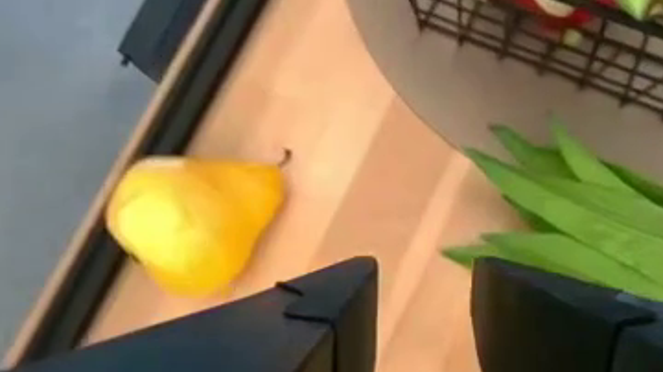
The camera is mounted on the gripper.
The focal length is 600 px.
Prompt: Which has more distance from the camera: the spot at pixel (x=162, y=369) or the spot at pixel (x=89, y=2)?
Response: spot at pixel (x=89, y=2)

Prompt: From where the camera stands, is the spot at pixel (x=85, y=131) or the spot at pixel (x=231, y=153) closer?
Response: spot at pixel (x=231, y=153)

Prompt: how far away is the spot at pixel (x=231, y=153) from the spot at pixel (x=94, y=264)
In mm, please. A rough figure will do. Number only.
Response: 101

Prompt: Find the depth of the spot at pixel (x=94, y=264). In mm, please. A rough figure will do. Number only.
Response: 353

